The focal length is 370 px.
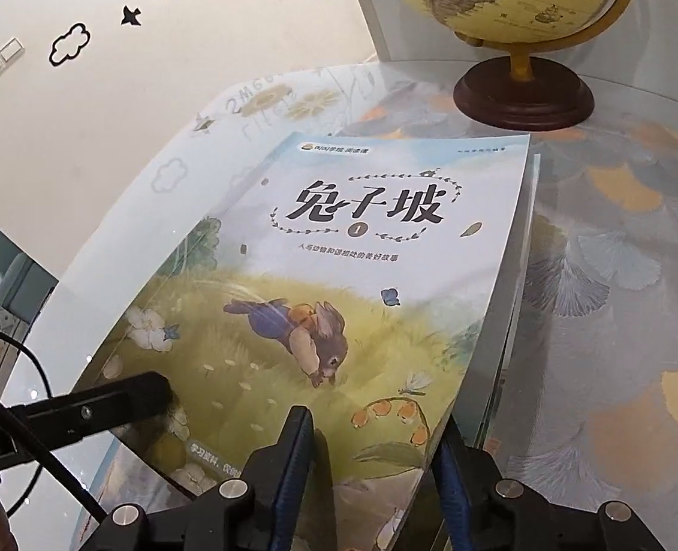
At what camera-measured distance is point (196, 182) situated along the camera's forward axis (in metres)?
0.404

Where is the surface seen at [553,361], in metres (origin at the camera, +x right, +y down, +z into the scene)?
(0.102, 0.039, 0.151)

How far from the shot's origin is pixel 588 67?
29.4 cm

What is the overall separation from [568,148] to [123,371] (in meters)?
0.326

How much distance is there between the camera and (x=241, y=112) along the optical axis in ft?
1.633

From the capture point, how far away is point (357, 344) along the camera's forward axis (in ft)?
0.457

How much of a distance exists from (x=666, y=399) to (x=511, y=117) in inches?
9.70

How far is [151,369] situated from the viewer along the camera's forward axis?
0.153 m

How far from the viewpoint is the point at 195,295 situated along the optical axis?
18.0cm

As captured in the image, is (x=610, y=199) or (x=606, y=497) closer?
(x=606, y=497)

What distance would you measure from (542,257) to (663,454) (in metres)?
0.126

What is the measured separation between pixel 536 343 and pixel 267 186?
18.3cm

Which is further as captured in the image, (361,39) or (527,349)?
(361,39)

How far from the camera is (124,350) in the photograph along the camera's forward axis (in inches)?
6.35

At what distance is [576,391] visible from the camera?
13.8 cm

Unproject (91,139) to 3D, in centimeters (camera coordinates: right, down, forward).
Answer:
(-88.4, -51.1, 103.8)

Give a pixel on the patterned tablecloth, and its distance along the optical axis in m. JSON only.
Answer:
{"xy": [633, 271], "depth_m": 0.159}

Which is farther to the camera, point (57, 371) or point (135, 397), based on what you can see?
point (57, 371)
